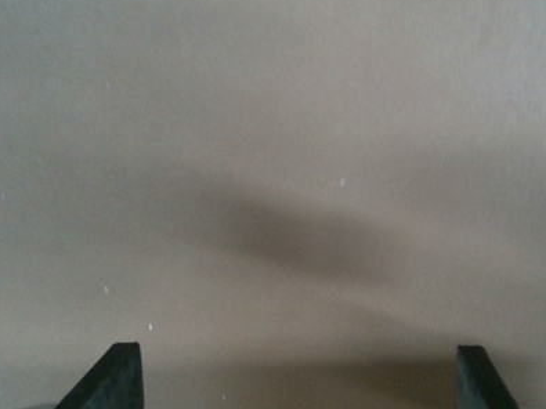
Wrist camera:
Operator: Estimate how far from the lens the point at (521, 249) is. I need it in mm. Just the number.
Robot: 217
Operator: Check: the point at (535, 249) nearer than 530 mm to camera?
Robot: yes
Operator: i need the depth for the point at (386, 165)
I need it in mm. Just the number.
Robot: 215
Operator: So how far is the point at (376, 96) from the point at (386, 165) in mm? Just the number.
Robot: 28
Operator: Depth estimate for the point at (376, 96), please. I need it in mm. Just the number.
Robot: 207
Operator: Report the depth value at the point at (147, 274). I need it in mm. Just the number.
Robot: 244
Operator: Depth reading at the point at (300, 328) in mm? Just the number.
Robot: 242
